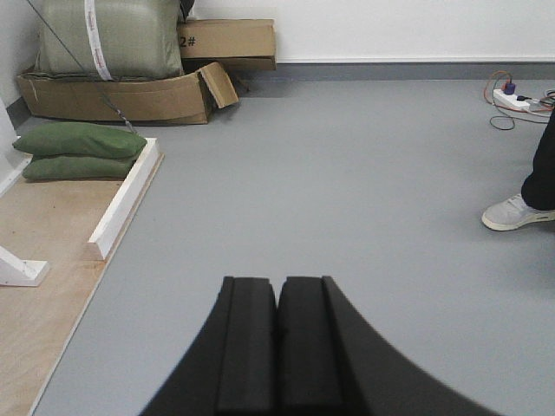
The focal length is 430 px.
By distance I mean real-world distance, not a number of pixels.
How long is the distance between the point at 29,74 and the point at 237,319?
2303 millimetres

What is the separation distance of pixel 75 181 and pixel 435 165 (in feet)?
4.844

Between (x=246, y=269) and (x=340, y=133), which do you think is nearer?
(x=246, y=269)

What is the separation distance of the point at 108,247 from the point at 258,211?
20.65 inches

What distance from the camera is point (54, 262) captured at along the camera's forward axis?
138.6 cm

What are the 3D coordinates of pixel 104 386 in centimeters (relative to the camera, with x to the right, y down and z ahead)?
(-42.0, 47.1, 105.9)

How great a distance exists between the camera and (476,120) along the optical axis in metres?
2.123

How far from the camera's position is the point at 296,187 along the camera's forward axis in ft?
5.599

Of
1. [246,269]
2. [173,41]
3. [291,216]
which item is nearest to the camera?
[246,269]

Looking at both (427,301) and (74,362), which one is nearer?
(74,362)

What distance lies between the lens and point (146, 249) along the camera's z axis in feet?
4.739

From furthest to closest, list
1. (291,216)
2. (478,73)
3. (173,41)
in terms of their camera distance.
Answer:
(478,73), (173,41), (291,216)

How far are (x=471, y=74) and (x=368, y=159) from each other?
1.104 metres

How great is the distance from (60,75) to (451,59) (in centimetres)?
203.0

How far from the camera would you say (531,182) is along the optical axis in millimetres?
1407

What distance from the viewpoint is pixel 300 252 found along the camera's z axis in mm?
1413

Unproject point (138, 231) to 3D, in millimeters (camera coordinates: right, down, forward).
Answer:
(-486, 132, 1514)

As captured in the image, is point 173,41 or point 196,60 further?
point 196,60

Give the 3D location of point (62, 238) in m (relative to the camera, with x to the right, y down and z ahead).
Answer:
(-0.728, 0.152, 1.476)

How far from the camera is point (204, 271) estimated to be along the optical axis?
135.5 cm

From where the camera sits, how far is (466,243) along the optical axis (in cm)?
143.1

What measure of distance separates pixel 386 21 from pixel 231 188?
1.361 metres

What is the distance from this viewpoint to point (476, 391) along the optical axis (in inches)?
40.53
